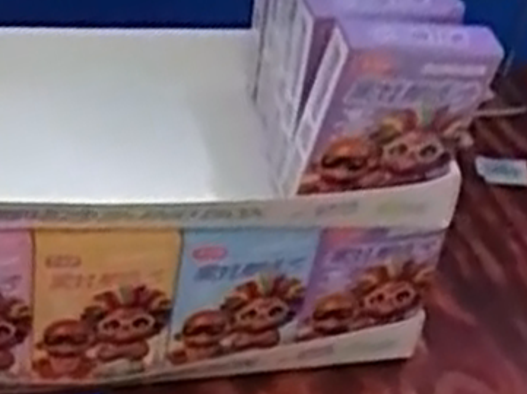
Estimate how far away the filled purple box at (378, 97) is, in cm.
48.4
